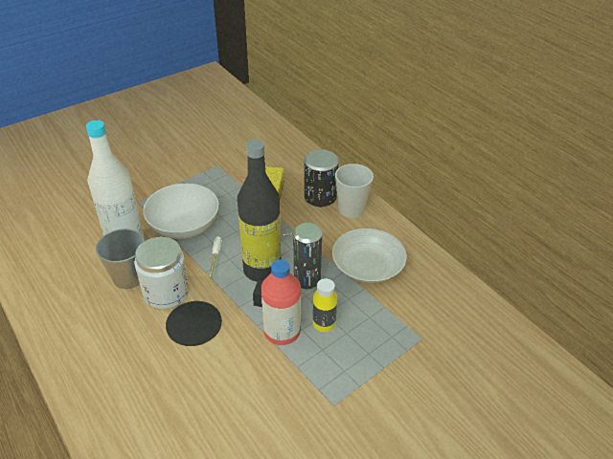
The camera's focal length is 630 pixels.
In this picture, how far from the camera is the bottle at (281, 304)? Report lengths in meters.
1.04
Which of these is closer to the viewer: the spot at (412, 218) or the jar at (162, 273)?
jar at (162, 273)
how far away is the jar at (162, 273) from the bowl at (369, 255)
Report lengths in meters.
0.42
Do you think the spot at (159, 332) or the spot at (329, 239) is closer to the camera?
spot at (159, 332)
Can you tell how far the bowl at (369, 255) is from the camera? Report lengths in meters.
1.27
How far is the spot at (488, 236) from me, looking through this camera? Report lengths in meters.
2.22
